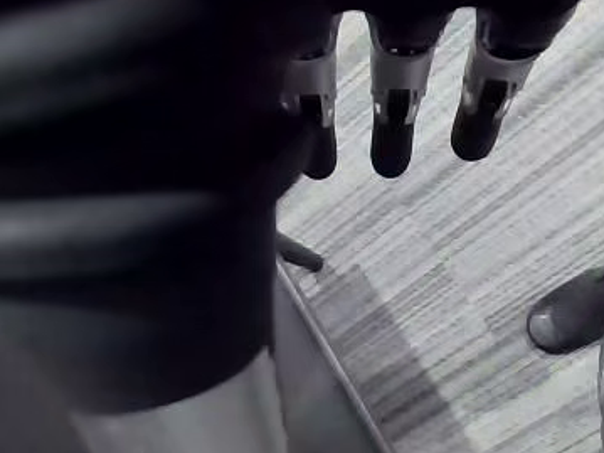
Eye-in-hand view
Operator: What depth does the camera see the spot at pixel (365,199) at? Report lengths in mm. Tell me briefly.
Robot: That's 693 mm.
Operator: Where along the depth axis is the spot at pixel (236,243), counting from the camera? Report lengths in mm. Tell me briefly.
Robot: Roughly 68 mm.
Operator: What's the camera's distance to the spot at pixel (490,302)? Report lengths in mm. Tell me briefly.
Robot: Approximately 590 mm.
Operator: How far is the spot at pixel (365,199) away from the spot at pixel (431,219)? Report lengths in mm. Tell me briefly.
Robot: I'd say 96 mm.
